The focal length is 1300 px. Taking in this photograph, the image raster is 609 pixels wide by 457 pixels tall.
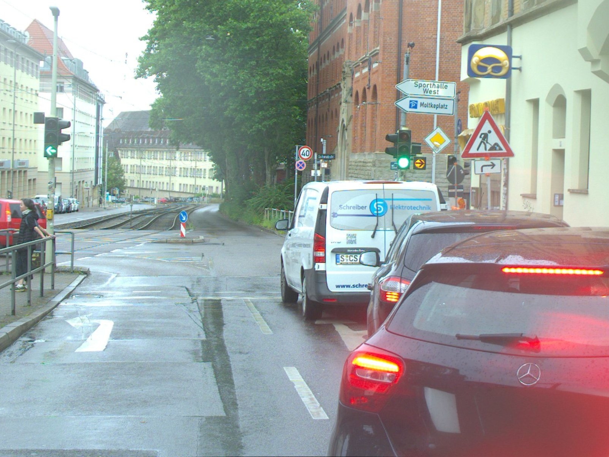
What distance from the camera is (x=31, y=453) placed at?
311 inches

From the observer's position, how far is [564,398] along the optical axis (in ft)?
14.3

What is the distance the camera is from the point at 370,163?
5948 centimetres

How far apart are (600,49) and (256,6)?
59.0m

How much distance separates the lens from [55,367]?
12.2 metres

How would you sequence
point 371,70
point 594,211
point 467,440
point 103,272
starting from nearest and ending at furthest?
point 467,440
point 594,211
point 103,272
point 371,70

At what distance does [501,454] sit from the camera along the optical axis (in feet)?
14.8

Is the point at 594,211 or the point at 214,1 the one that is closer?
the point at 594,211

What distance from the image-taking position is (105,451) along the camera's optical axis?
8.08m

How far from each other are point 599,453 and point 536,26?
23057 millimetres

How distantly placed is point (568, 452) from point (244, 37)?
7279 centimetres

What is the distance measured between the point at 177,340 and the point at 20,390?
4.07m

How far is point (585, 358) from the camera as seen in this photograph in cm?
435

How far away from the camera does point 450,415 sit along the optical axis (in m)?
4.58

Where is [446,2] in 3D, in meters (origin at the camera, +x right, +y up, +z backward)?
(5.79, 9.13, -53.10)

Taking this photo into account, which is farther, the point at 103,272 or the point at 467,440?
the point at 103,272

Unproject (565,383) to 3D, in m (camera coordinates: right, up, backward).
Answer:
(0.87, -0.52, -4.38)

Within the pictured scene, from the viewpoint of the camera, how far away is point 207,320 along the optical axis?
56.3 ft

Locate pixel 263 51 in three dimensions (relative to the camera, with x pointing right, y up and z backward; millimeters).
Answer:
(-2378, 10343, -76625)

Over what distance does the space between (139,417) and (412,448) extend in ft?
16.3

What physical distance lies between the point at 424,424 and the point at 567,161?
20.9 m

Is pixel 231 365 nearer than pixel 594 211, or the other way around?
pixel 231 365

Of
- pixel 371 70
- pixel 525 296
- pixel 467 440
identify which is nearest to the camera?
pixel 467 440
